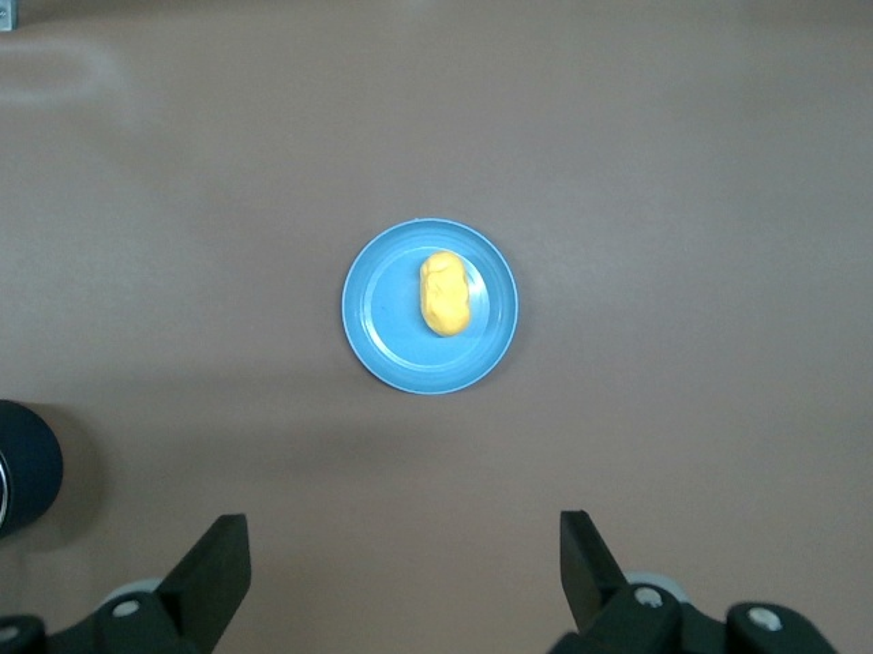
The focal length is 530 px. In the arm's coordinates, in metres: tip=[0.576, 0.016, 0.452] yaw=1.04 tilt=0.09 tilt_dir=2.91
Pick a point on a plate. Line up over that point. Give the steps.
Plate: at (423, 361)
Spot straight below the gripper: (436, 369)
Offset right in the image: about -0.015 m
Offset up in the image: about 0.008 m
Image right, in the arm's axes = (cos(yaw), sin(yaw)) = (cos(1.04), sin(1.04)) = (0.506, 0.862)
Image up, in the arm's axes = (-sin(yaw), cos(yaw)) = (-0.862, 0.506)
Move = offset right * image right + offset up * image up = -0.015 * (0.506, 0.862) + 0.008 * (-0.862, 0.506) = (-0.014, -0.009) m
Target = tip + move = (0.576, 0.016) + (-0.014, -0.009) = (0.562, 0.007) m
Length of the move = sqrt((-0.014)^2 + (-0.009)^2) = 0.017 m
Lined up to begin with (within 0.02 m)? 0.017 < 0.02, so yes
